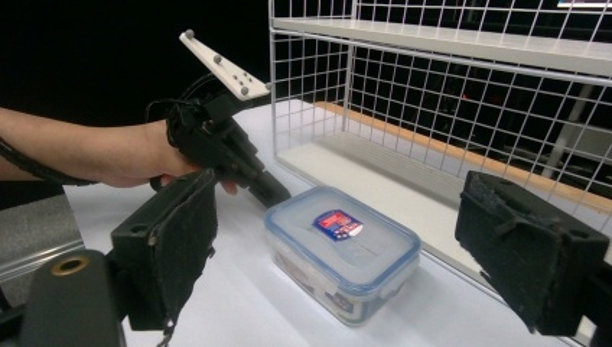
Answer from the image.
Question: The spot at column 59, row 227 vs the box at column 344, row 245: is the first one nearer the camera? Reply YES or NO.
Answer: NO

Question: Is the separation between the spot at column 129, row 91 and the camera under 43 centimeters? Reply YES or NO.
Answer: NO

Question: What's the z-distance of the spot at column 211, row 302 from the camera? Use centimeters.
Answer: 26.1 centimeters

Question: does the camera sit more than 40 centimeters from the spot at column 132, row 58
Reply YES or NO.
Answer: YES

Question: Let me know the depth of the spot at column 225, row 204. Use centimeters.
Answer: 38.5 centimeters

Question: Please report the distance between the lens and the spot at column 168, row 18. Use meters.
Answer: 0.823 meters

